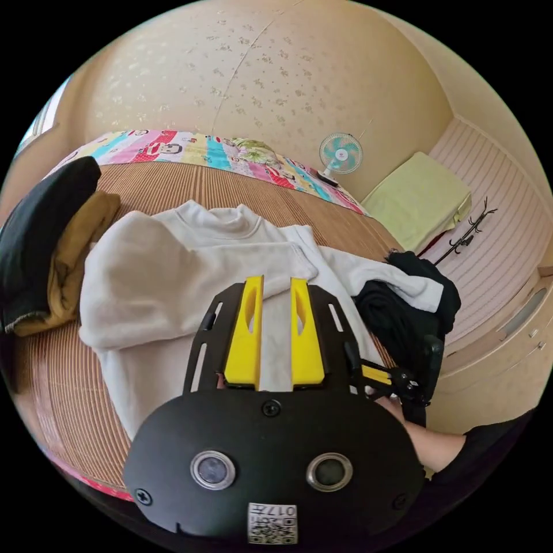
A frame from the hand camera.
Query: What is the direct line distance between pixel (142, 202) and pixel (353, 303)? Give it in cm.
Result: 54.4
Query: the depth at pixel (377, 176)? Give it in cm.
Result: 153.6
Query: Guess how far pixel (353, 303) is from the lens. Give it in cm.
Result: 32.8
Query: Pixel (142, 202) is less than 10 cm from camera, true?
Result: No
